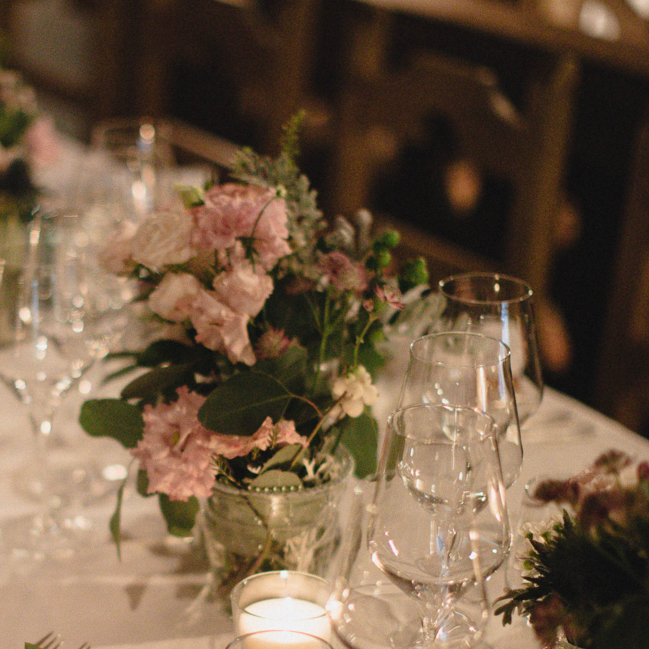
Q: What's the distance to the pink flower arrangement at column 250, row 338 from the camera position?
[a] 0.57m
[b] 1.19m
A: [b] 1.19m
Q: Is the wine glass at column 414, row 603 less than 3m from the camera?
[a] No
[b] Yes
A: [b] Yes
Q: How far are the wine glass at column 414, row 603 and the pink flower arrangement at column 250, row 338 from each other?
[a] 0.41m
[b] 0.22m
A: [b] 0.22m
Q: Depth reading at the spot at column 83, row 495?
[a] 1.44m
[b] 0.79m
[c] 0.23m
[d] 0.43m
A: [a] 1.44m
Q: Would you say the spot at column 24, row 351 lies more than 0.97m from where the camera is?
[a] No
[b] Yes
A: [b] Yes
